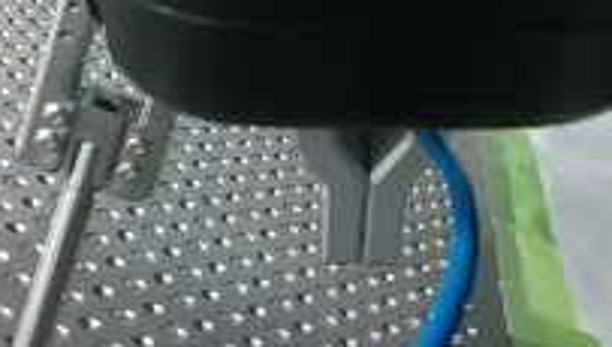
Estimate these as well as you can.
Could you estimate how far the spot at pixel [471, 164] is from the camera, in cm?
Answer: approximately 58.8 centimeters
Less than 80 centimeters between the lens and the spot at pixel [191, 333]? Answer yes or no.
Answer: yes
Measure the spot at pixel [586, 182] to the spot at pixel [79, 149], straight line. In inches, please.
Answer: approximately 20.0 inches
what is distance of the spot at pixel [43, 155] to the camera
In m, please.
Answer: approximately 0.211 meters
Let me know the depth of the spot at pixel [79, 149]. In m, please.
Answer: approximately 0.213 meters
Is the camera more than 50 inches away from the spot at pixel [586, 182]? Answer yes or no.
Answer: no
